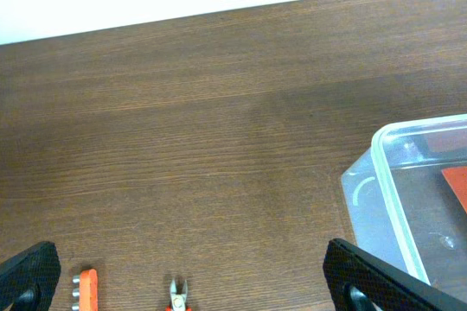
- How far forward along the gripper's pointing direction does the container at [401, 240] sit relative to the gripper's fingertips?
- ~7.5 cm
- Where is the container left-right relative to the gripper fingers, and how far?
- 14.3 cm right
